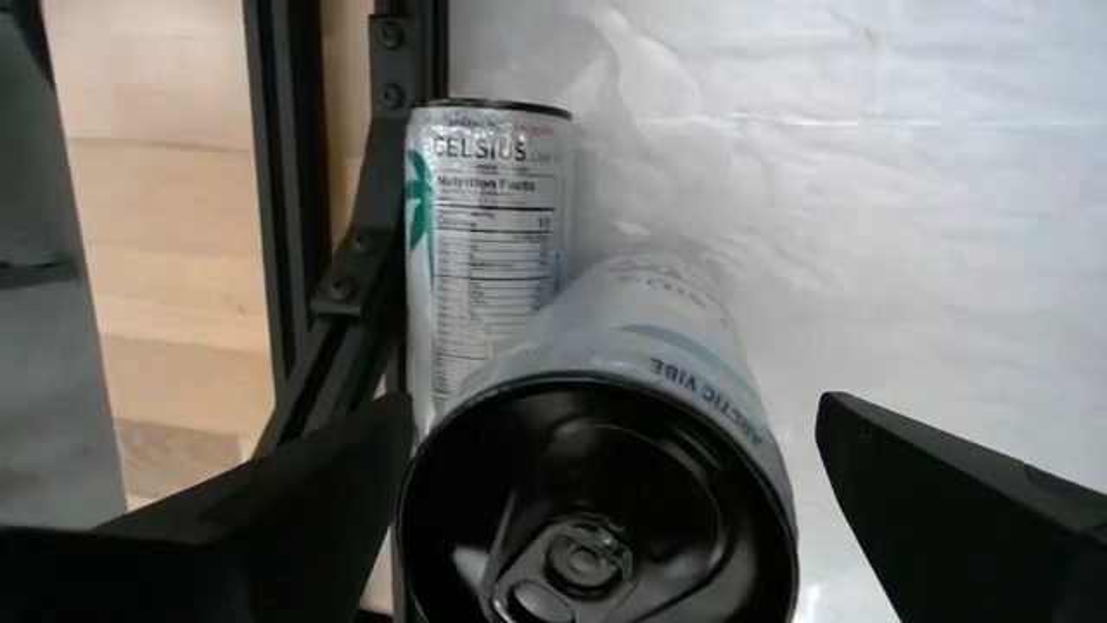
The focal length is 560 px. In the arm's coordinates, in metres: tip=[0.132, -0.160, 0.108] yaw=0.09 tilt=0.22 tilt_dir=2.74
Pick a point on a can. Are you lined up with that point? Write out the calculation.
Can: pixel (490, 147)
Where the gripper would land: (610, 414)
Offset right in the image: about -0.044 m
Offset up in the image: about 0.054 m
Image right, in the arm's axes = (cos(yaw), sin(yaw)) = (cos(0.09), sin(0.09)) = (0.996, 0.090)
Image up, in the arm's axes = (-sin(yaw), cos(yaw)) = (-0.090, 0.996)
Move = offset right * image right + offset up * image up = -0.044 * (0.996, 0.090) + 0.054 * (-0.090, 0.996) = (-0.049, 0.050) m
New position = tip + move = (0.132, -0.160) + (-0.049, 0.050) = (0.083, -0.110) m
Length of the move = sqrt((-0.049)^2 + 0.050^2) = 0.070 m
Lined up (within 0.02 m)? 0.070 >= 0.02, so no
